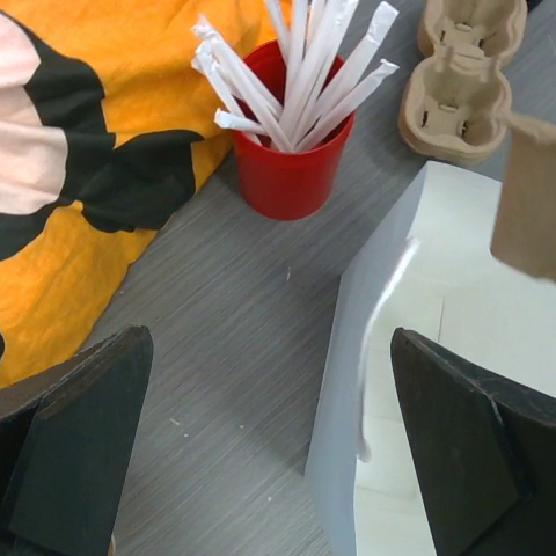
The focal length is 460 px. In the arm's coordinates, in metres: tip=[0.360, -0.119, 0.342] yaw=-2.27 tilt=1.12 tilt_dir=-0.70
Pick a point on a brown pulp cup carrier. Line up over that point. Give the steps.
Brown pulp cup carrier: pixel (458, 92)
Spot straight below the gripper: (276, 373)
Gap right in the picture: about 0.198 m
Gap up in the picture: about 0.294 m
Picture right, in the arm's axes = (cos(yaw), sin(yaw)) = (cos(-2.27), sin(-2.27)) = (-0.644, -0.765)
Picture up, in the arm's axes = (-sin(yaw), cos(yaw)) = (0.765, -0.644)
Move = gap right * picture right + gap up * picture up = 0.198 * (-0.644, -0.765) + 0.294 * (0.765, -0.644) = (0.097, -0.341) m
Target = tip + move = (0.360, -0.119) + (0.097, -0.341) = (0.457, -0.460) m
Length of the move = sqrt(0.097^2 + (-0.341)^2) = 0.355 m
Lined up before moving (within 0.02 m)? 0.355 >= 0.02, so no
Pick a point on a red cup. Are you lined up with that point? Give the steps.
Red cup: pixel (285, 185)
Spot straight below the gripper: (276, 373)
Gap right in the picture: about 0.009 m
Gap up in the picture: about 0.163 m
Picture right, in the arm's axes = (cos(yaw), sin(yaw)) = (cos(-2.27), sin(-2.27)) = (-0.644, -0.765)
Picture up, in the arm's axes = (-sin(yaw), cos(yaw)) = (0.765, -0.644)
Move = gap right * picture right + gap up * picture up = 0.009 * (-0.644, -0.765) + 0.163 * (0.765, -0.644) = (0.119, -0.112) m
Target = tip + move = (0.360, -0.119) + (0.119, -0.112) = (0.479, -0.231) m
Length of the move = sqrt(0.119^2 + (-0.112)^2) = 0.163 m
Lined up (within 0.02 m)? 0.163 >= 0.02, so no
